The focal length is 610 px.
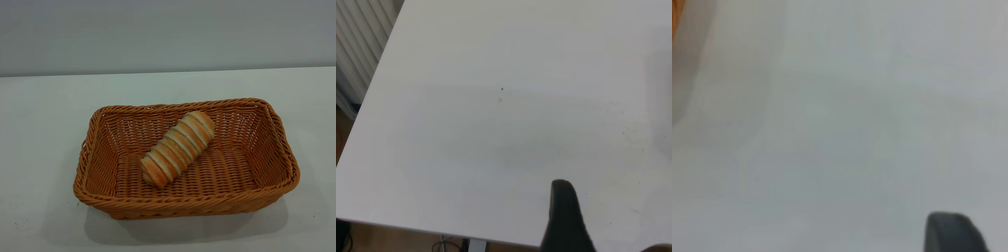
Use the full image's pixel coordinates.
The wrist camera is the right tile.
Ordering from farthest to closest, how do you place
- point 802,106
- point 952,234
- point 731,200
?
point 802,106
point 731,200
point 952,234

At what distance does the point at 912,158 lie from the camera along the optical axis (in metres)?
0.481

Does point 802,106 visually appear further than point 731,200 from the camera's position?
Yes

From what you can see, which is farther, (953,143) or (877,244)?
(953,143)

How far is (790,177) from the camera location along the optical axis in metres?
0.458

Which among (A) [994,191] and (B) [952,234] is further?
(A) [994,191]

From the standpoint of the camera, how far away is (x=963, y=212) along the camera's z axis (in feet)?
1.533

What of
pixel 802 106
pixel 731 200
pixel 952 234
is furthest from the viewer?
pixel 802 106

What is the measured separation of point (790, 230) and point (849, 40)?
17.7 cm

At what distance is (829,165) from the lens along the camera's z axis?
467mm

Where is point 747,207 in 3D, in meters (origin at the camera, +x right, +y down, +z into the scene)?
(-0.067, 0.059, 0.441)

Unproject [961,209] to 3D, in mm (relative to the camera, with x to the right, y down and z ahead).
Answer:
(89, 61, 468)

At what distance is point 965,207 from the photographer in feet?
1.538

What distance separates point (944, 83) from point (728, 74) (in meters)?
0.178

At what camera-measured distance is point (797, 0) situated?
0.538 metres

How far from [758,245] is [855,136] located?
11.5 centimetres

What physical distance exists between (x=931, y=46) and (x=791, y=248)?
0.710 ft

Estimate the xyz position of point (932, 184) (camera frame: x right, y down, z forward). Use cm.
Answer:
(6.9, 4.4, 47.4)

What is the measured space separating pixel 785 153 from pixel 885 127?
83 millimetres

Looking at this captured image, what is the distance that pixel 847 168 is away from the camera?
0.469m

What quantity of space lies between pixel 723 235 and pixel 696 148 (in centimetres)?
7.1

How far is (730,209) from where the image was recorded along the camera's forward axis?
439 mm

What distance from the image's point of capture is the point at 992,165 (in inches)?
19.28
